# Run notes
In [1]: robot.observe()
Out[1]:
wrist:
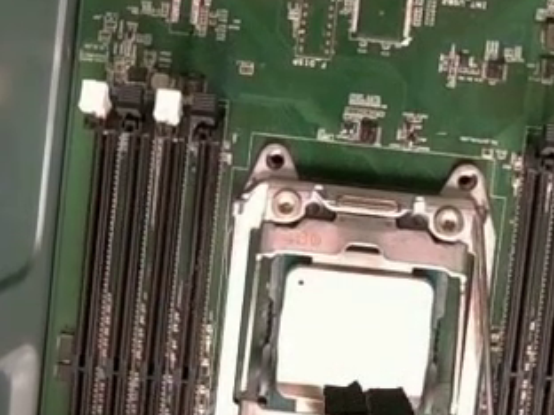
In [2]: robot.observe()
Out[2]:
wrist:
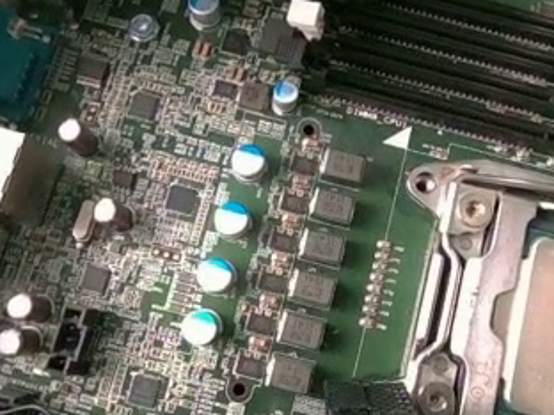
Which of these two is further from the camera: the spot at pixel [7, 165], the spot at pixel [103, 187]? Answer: the spot at pixel [103, 187]
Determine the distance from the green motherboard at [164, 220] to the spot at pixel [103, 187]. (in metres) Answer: 0.018 metres
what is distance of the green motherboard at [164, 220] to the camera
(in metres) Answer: 0.178 metres
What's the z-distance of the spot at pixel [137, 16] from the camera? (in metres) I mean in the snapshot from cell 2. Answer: 0.185 metres
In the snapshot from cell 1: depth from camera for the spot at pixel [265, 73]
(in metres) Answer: 0.203 metres
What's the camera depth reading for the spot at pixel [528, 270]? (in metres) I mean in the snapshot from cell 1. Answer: 0.201 metres
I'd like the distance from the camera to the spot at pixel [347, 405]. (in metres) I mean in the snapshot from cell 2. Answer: 0.146 metres
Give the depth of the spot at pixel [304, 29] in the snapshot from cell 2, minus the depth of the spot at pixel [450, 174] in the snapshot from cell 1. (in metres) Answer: -0.031 metres
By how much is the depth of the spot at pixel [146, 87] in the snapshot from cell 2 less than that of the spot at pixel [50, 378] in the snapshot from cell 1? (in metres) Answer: 0.035 metres
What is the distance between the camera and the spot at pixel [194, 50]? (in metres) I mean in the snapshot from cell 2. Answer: 0.185 metres
